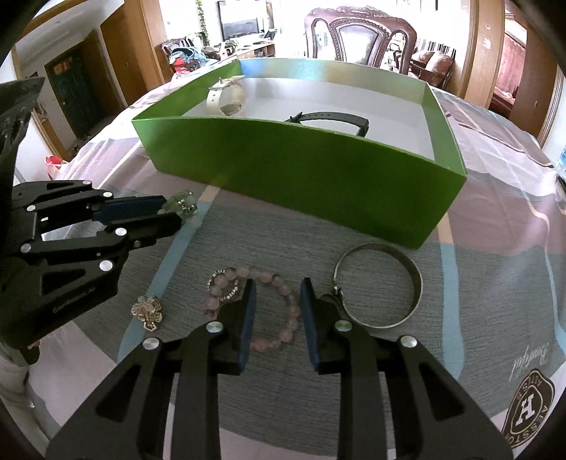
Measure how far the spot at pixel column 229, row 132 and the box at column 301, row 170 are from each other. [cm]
5.3 centimetres
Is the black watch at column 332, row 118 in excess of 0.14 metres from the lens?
yes
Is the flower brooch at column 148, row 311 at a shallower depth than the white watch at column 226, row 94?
yes
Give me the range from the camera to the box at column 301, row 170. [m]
0.131 metres
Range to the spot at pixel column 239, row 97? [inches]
10.0 inches
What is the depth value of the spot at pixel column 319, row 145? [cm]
11.0 centimetres
